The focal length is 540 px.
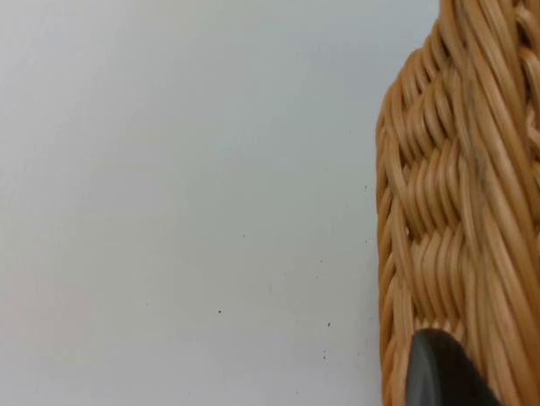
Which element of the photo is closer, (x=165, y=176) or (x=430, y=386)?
(x=430, y=386)

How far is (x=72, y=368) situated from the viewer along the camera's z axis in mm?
211

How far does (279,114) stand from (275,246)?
69mm

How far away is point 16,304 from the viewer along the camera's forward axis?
20.8cm

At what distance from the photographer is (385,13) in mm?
323

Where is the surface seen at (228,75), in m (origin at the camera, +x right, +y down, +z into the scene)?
(-0.021, -0.063, 0.270)

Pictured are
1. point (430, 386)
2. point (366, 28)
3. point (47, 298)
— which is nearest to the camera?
point (430, 386)

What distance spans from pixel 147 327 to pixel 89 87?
0.107 m

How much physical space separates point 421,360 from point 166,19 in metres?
0.211

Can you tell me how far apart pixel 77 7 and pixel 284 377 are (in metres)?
0.190

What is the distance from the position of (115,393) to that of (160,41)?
0.518 feet

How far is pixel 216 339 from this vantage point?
238mm

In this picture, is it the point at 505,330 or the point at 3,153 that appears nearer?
the point at 505,330

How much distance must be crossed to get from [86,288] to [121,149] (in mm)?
61

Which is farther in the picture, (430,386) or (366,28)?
(366,28)

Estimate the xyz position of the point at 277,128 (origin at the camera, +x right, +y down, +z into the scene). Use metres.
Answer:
(0.004, -0.038, 0.276)

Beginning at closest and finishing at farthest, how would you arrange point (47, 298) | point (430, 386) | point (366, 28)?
point (430, 386) → point (47, 298) → point (366, 28)

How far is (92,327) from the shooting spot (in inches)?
8.57

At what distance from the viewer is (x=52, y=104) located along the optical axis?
0.231 meters

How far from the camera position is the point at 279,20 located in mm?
289

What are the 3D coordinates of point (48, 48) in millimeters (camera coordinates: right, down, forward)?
(-95, -66, 235)

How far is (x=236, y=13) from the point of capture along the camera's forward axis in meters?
0.278

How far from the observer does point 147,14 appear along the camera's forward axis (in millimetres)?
258
